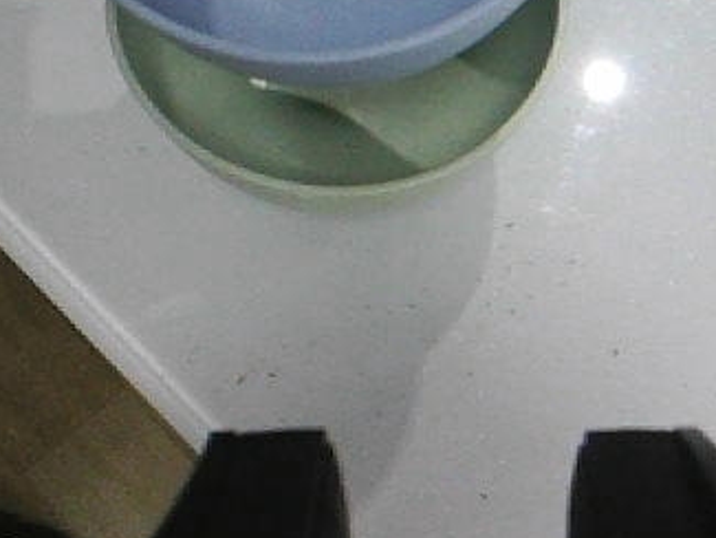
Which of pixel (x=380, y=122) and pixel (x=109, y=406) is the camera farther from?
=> Pixel (x=109, y=406).
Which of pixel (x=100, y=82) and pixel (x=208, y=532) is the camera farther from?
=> Pixel (x=100, y=82).
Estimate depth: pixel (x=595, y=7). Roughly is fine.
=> 39 centimeters.
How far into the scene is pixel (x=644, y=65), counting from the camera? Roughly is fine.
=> 38 centimeters.
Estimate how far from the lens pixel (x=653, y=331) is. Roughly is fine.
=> 34 centimeters.
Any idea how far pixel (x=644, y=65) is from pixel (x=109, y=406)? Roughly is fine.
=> 80 centimeters.
